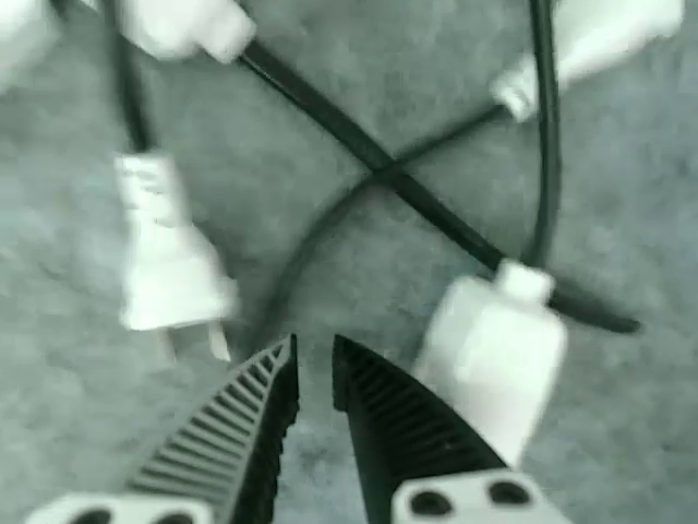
[request] What depth would a depth sensor at the camera report for the surface at (244, 505), in m?
[reply] 0.079 m.
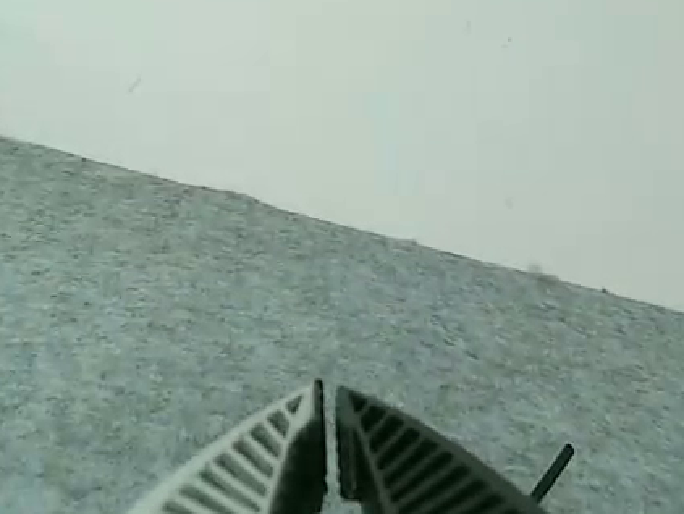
[request] What depth would a depth sensor at the camera report for the surface at (222, 259), in m?
[reply] 0.387 m.
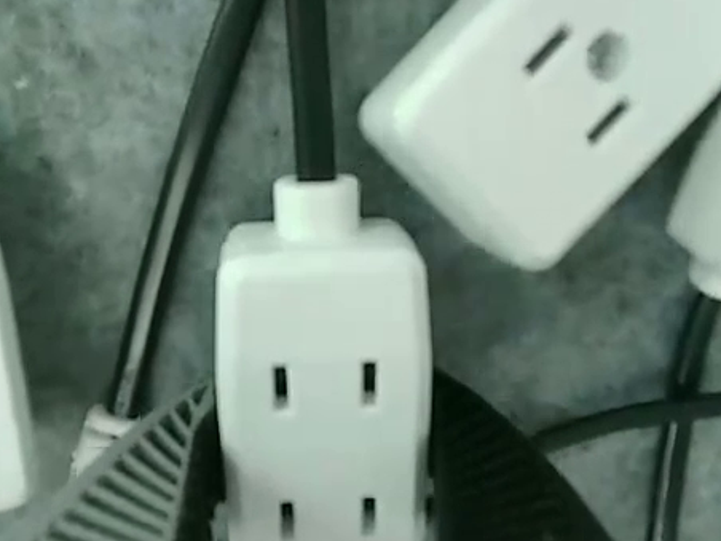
[request] What depth would a depth sensor at the camera report for the surface at (619, 418), in m?
[reply] 0.128 m.
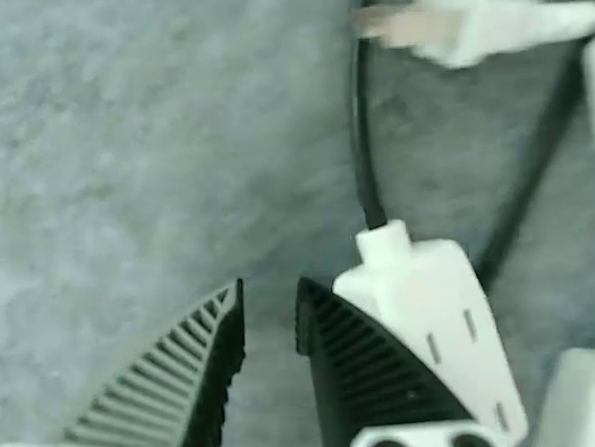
[request] What depth would a depth sensor at the camera report for the surface at (585, 303), in m?
[reply] 0.140 m.
